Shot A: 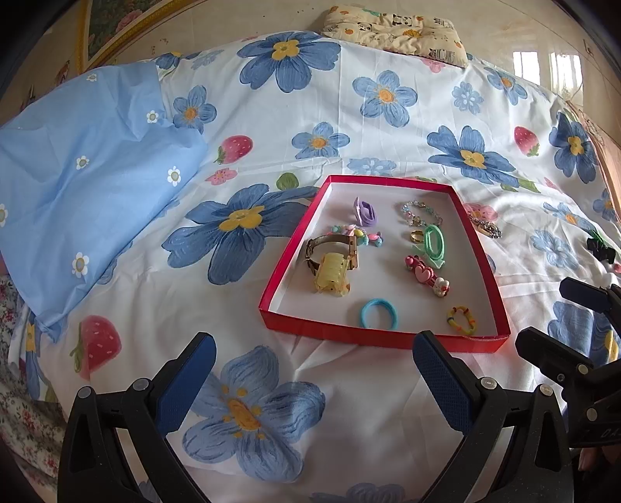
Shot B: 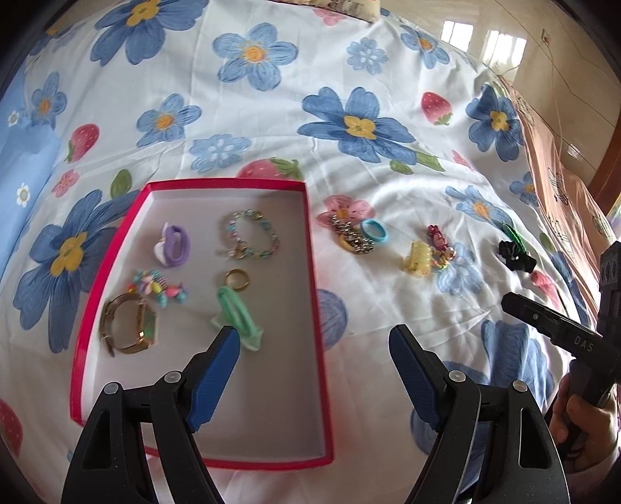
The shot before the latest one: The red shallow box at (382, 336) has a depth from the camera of 17 centimetres.
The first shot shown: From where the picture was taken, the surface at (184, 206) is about 46 centimetres away.
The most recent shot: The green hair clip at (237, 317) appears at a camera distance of 18 centimetres.
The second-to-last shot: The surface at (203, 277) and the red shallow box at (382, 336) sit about 24 centimetres from each other.
